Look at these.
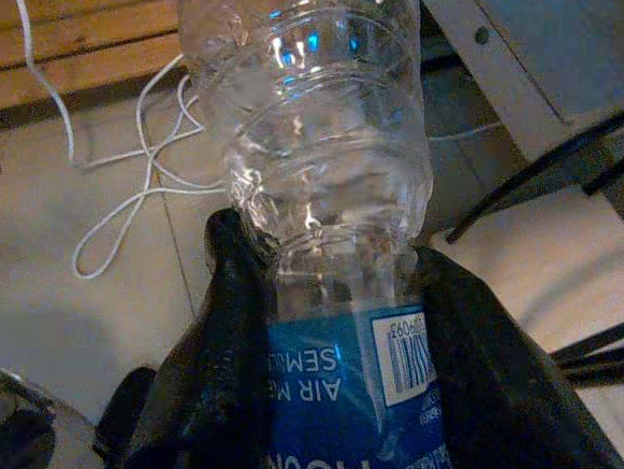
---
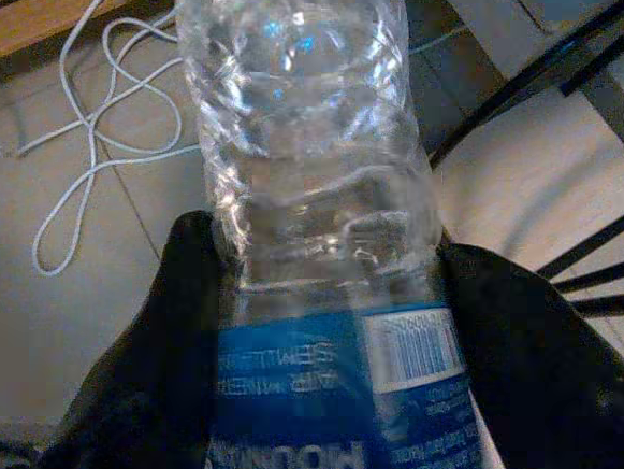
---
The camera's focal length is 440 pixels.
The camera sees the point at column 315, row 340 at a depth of seven centimetres.
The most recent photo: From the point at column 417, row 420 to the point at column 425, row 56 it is seventy-one centimetres.
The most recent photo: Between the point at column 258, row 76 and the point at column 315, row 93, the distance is one centimetre.
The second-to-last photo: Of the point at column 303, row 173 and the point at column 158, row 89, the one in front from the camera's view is the point at column 303, row 173.
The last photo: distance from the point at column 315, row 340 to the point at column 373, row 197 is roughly three centimetres
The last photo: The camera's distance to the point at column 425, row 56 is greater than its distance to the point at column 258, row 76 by sixty centimetres.
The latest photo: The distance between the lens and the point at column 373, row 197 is eight centimetres.
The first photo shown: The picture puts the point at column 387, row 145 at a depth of eight centimetres.
